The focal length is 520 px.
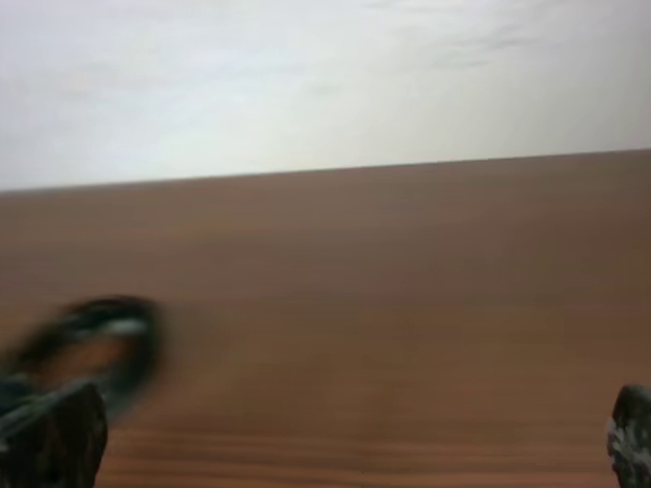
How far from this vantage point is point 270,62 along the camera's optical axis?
59.1cm

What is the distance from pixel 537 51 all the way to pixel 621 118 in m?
0.130

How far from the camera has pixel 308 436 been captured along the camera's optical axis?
30.8 cm

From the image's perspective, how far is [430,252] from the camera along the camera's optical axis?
18.11 inches

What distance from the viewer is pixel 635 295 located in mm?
370

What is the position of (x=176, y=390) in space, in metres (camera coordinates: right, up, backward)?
(-0.100, -0.099, -0.357)

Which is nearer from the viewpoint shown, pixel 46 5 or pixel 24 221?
pixel 46 5

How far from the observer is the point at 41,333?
0.414 metres

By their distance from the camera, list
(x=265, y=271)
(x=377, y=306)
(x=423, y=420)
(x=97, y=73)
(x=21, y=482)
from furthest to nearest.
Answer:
1. (x=97, y=73)
2. (x=265, y=271)
3. (x=377, y=306)
4. (x=423, y=420)
5. (x=21, y=482)

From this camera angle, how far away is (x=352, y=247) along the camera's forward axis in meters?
0.484

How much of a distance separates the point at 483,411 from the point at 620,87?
0.444 m

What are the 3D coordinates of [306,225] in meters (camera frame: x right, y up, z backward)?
(-0.018, 0.019, -0.533)

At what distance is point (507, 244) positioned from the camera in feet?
1.485

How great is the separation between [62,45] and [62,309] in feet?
1.089

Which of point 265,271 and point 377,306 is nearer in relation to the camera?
point 377,306

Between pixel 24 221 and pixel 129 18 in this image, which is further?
pixel 24 221

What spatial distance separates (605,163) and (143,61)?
0.548m

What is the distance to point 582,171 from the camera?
1.828ft

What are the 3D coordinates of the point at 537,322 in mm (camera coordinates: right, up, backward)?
(153, -56, -363)

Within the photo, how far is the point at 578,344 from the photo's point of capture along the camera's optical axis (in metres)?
0.337

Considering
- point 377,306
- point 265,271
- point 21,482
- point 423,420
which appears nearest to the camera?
point 21,482

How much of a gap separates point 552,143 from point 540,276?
25.8 centimetres

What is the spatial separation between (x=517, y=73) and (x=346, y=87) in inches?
7.69
